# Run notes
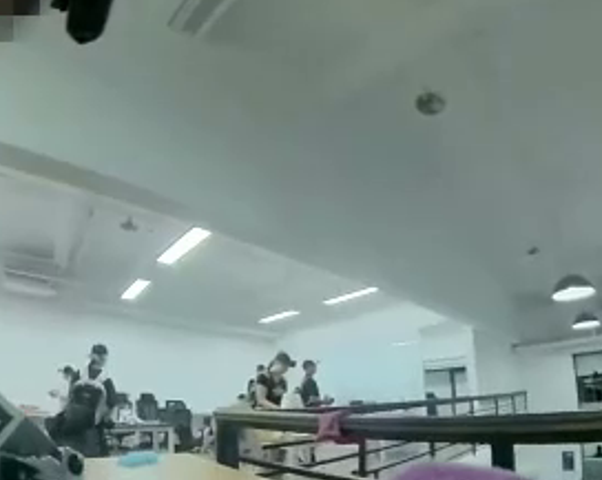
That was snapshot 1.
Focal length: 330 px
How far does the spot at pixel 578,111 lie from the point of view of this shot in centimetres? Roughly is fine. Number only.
239
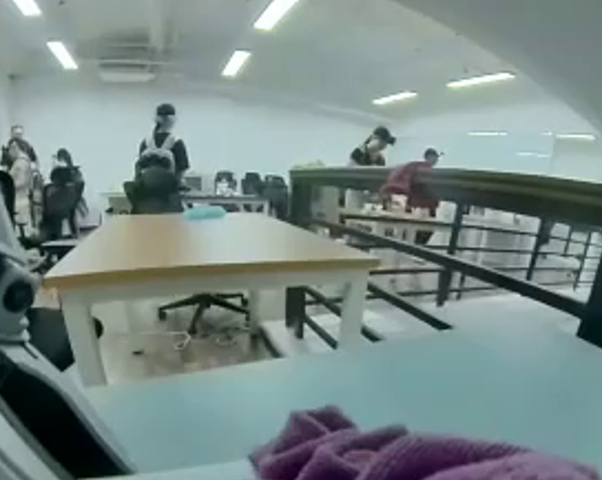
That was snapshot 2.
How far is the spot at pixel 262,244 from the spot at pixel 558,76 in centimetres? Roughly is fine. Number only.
301
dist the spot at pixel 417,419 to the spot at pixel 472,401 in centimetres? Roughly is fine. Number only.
7
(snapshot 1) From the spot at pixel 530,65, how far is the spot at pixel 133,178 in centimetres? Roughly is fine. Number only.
286
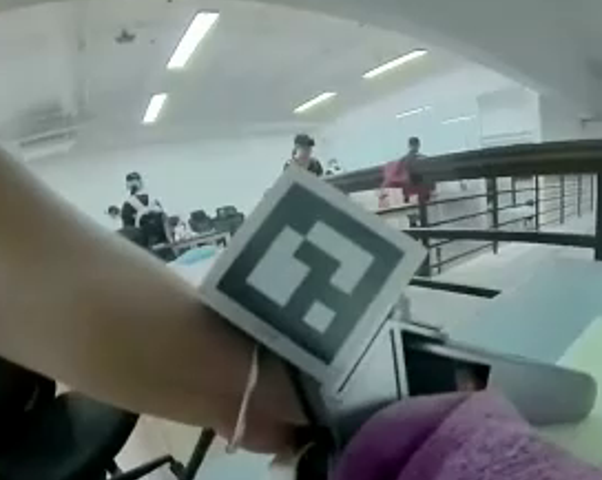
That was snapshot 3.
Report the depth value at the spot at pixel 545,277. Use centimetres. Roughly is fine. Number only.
52
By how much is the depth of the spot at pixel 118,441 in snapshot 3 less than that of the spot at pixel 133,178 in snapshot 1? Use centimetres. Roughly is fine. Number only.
108
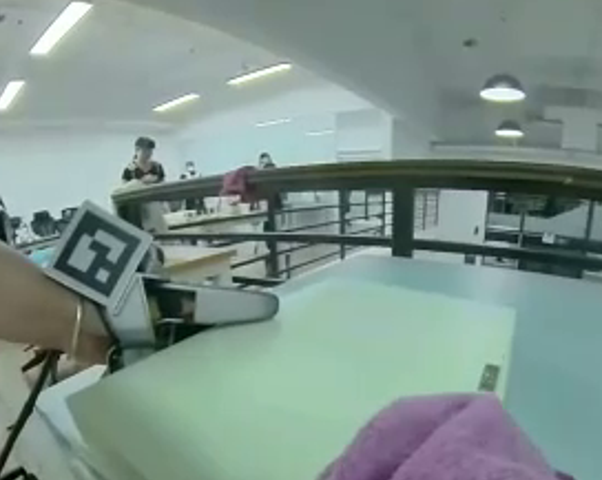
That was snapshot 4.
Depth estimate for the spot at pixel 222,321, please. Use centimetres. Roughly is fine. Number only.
28
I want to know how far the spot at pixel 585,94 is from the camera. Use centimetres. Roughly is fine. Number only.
411
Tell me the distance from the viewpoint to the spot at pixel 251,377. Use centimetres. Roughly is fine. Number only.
18
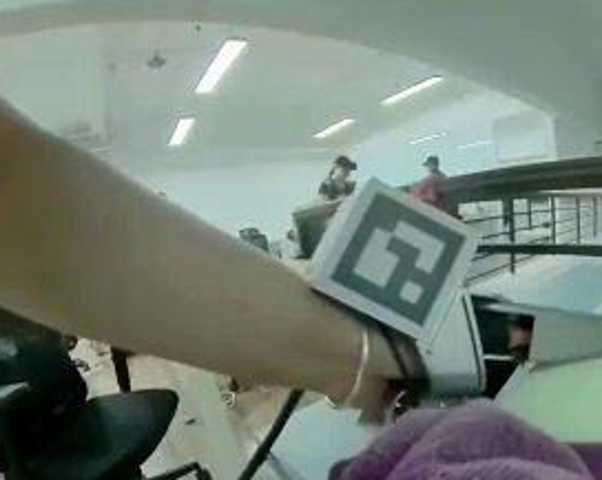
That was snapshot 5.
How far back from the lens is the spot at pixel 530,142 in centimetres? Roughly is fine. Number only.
434
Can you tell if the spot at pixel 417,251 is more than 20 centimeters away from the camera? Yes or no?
no
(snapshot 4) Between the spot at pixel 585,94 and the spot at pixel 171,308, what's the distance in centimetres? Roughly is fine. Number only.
631
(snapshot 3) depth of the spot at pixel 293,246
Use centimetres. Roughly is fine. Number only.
13
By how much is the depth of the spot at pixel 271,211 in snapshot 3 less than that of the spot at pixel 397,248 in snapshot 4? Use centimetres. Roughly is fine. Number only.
83
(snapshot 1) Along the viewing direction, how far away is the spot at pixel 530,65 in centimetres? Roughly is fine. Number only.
223
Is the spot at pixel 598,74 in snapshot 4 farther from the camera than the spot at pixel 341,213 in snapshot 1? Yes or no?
yes
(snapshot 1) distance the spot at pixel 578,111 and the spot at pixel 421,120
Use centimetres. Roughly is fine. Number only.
142
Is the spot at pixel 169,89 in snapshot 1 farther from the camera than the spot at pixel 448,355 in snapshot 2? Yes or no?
yes
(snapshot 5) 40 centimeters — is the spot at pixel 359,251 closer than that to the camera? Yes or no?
yes
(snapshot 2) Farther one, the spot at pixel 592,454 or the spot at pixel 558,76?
spot at pixel 558,76
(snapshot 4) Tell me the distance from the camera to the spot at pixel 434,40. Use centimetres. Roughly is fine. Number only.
395
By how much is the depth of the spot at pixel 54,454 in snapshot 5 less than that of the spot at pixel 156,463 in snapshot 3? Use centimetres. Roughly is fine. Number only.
35
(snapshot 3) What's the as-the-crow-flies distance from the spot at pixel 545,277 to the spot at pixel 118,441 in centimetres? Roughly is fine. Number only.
113
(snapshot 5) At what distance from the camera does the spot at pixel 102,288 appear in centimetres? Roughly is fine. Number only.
14
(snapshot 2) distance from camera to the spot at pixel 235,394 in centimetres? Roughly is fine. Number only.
28
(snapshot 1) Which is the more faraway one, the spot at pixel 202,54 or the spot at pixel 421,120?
spot at pixel 421,120
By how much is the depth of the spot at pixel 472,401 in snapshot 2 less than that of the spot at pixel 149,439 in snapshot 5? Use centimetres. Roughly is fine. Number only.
55
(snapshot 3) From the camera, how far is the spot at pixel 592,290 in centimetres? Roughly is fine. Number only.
43
